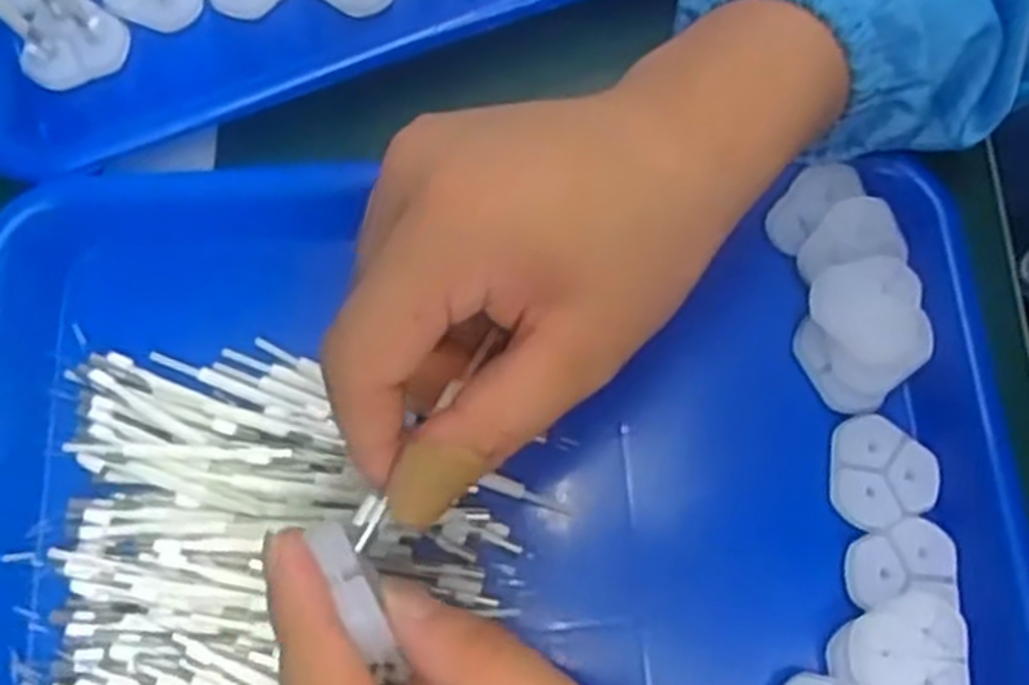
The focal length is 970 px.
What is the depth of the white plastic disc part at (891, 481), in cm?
32.5
